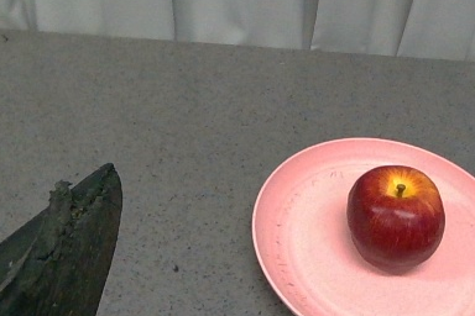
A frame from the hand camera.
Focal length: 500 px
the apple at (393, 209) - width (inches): 2.9
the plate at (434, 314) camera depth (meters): 0.374
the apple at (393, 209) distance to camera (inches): 14.6
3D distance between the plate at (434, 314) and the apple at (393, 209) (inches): 3.4
